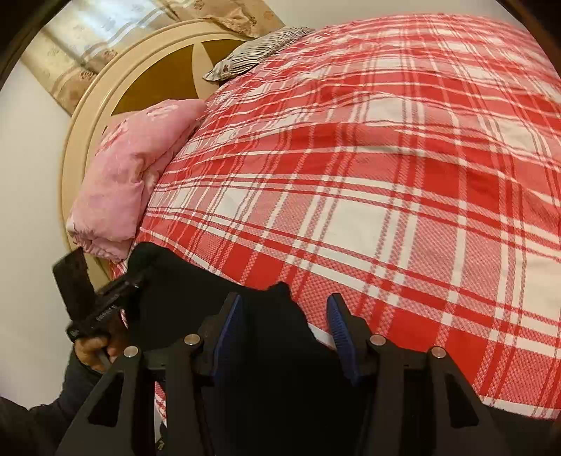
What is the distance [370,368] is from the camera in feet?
0.20

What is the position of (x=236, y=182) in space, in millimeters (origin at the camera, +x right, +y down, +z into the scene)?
(-62, -79, 277)

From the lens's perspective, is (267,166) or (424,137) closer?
(424,137)

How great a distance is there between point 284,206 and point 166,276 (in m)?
0.15

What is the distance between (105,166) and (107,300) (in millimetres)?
401

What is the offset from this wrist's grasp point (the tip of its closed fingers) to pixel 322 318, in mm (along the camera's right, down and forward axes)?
(26, 16, 8)

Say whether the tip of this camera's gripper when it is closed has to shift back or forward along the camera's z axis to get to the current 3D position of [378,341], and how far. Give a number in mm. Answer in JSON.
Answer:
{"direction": "back", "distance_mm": 57}

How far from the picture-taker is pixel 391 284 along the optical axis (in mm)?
123

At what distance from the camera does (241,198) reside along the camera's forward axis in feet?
0.83

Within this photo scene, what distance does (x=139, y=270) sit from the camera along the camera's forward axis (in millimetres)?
241

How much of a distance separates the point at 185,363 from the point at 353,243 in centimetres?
13.0

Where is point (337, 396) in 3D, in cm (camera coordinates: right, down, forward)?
(3.2, 9.0, 9.9)

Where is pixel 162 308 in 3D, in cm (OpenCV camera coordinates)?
(-12.1, 6.8, 18.5)

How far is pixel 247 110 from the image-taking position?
0.41 m

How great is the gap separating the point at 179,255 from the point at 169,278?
0.230ft

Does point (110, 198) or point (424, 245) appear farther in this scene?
point (110, 198)

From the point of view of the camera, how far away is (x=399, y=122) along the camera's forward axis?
0.17m

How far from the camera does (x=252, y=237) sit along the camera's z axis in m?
0.21

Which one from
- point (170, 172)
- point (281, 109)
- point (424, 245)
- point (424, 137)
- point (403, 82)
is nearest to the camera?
point (424, 245)

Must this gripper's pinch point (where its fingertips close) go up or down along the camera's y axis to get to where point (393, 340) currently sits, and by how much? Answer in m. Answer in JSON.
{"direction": "down", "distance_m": 0.023}

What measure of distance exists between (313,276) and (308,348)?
5.3 centimetres

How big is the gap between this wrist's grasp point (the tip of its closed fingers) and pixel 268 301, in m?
0.03

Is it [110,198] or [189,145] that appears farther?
[189,145]

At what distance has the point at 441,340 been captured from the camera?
9.0 cm

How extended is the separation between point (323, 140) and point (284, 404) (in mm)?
245

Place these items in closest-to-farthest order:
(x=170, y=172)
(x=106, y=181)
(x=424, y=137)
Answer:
1. (x=424, y=137)
2. (x=106, y=181)
3. (x=170, y=172)

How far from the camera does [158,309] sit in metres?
0.18
